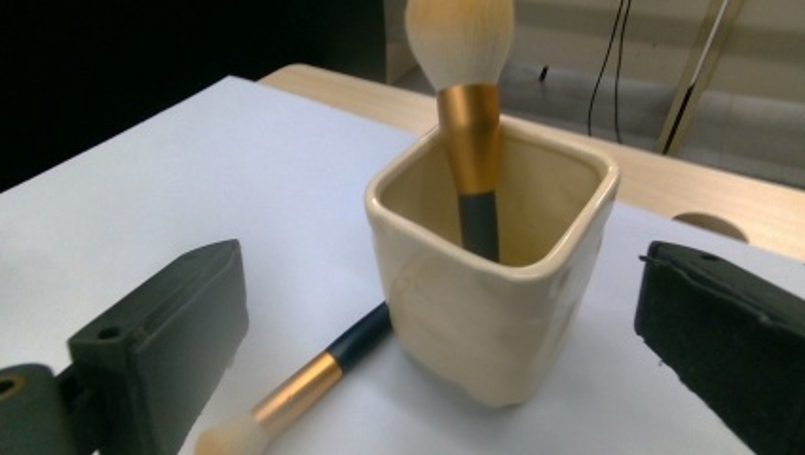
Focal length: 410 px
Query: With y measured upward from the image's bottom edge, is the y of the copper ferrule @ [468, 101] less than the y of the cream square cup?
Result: no
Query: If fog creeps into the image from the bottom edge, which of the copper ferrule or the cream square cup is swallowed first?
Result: the cream square cup
